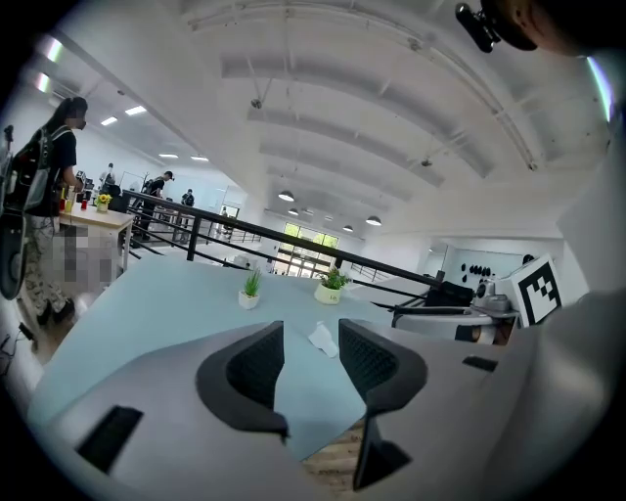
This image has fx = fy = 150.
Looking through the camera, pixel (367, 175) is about 13.8 ft away.
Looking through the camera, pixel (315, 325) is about 1.5 ft away.
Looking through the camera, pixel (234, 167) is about 11.1 ft away.
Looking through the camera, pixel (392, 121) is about 6.9 ft away.
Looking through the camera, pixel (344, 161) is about 13.0 ft away.
